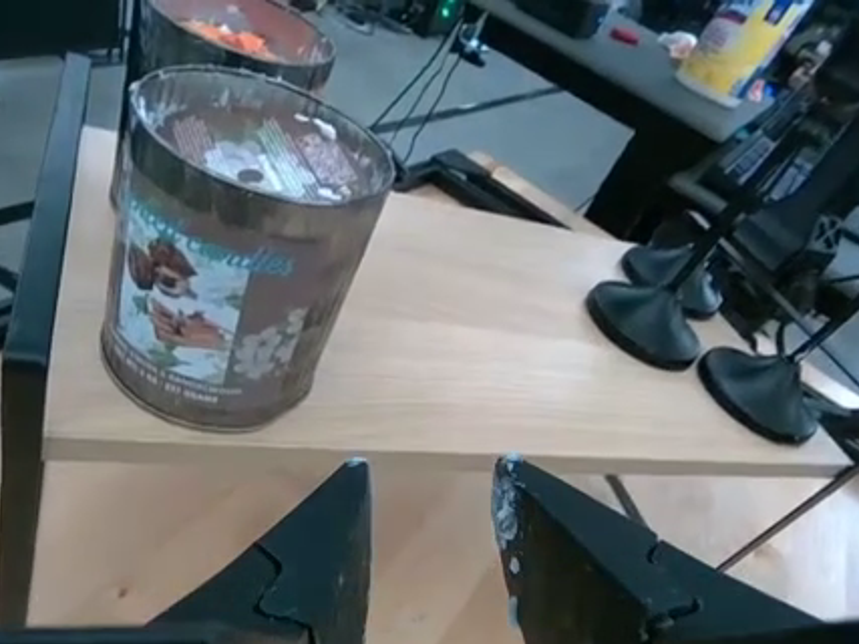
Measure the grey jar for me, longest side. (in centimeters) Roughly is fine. 11
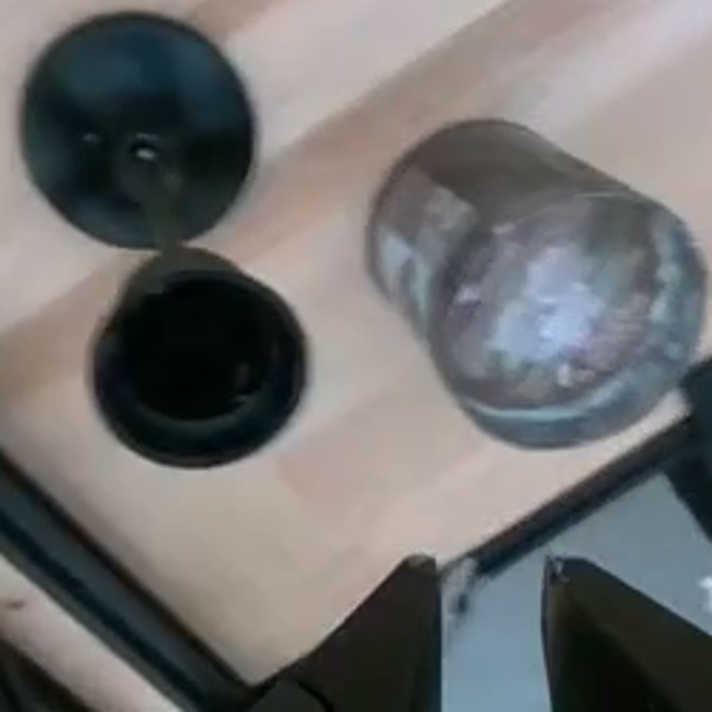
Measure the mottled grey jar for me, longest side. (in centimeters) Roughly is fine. 11
